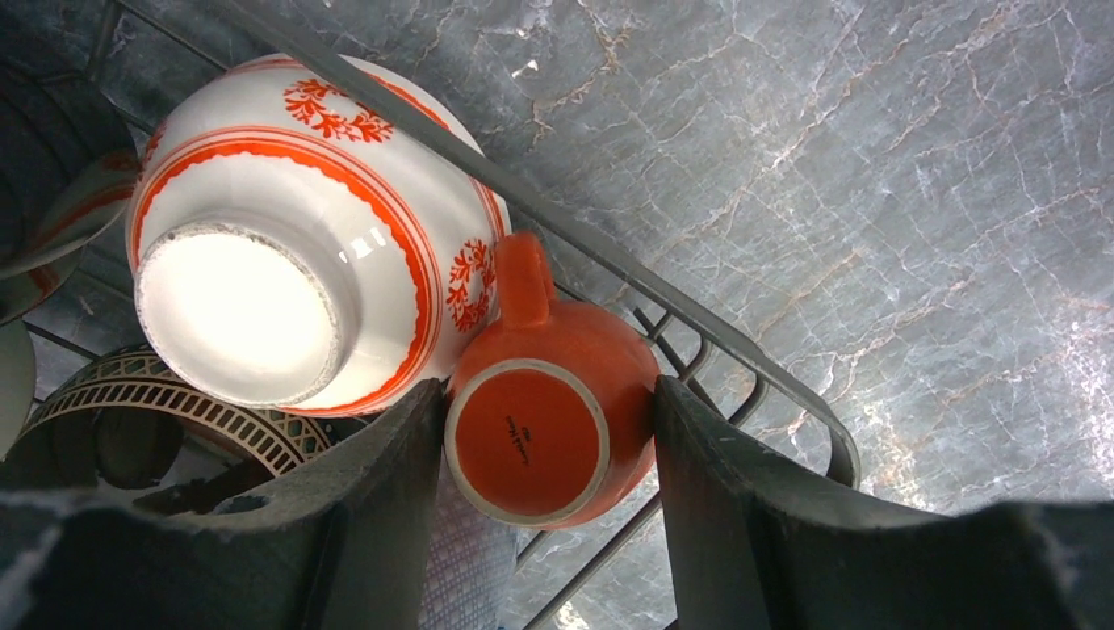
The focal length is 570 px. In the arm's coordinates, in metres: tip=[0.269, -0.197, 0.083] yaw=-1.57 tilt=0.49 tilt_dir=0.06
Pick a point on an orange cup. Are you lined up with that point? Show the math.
Orange cup: pixel (551, 383)
Going straight down, the gripper lands at: (558, 387)
Offset right in the image ≈ -0.001 m
Offset up in the image ≈ 0.014 m
Image right, in the arm's axes = (cos(yaw), sin(yaw)) = (cos(-1.57), sin(-1.57)) = (0.001, -1.000)
Image up, in the arm's axes = (-sin(yaw), cos(yaw)) = (1.000, 0.001)
Move = offset right * image right + offset up * image up = -0.001 * (0.001, -1.000) + 0.014 * (1.000, 0.001) = (0.014, 0.001) m
Target = tip + move = (0.269, -0.197) + (0.014, 0.001) = (0.283, -0.196) m
Distance to move = sqrt(0.014^2 + 0.001^2) = 0.014 m
Lined up (within 0.02 m)? 0.014 < 0.02, so yes
